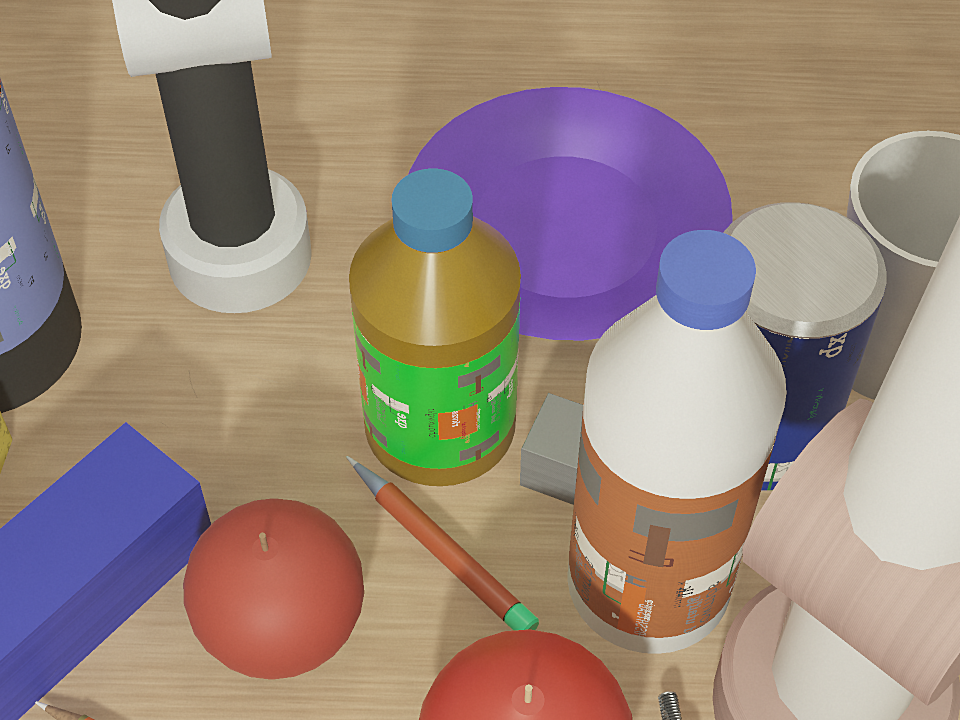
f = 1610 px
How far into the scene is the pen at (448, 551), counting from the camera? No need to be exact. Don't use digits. sixty-seven centimetres
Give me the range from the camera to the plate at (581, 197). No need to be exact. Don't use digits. seventy-nine centimetres
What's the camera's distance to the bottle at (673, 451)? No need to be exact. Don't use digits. fifty-three centimetres
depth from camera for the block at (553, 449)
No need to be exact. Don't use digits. sixty-eight centimetres
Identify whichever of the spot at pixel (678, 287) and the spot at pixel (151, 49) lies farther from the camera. the spot at pixel (151, 49)
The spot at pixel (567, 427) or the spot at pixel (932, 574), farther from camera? the spot at pixel (567, 427)
